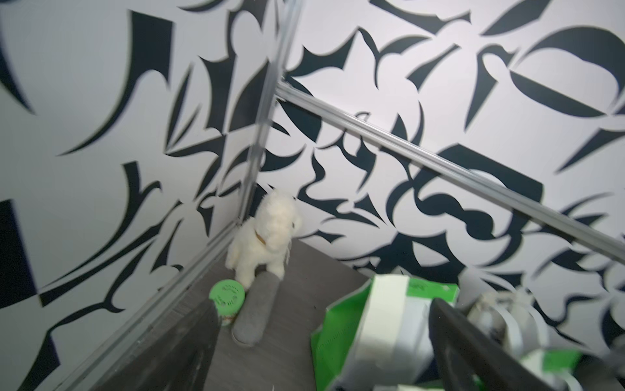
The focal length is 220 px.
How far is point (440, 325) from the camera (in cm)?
8.5
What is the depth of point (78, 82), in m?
0.22
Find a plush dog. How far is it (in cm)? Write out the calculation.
Pixel: (261, 243)
Opposite edges: (246, 290), (280, 190)
Size in pixels = sqrt((280 - 246)**2 + (290 - 190)**2) = 106 px
Physical size ~ 22.4 cm
Distance from the camera = focal length * physical size / size in pixels = 220 * 22.4 / 106 = 46.5 cm
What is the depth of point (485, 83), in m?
0.48
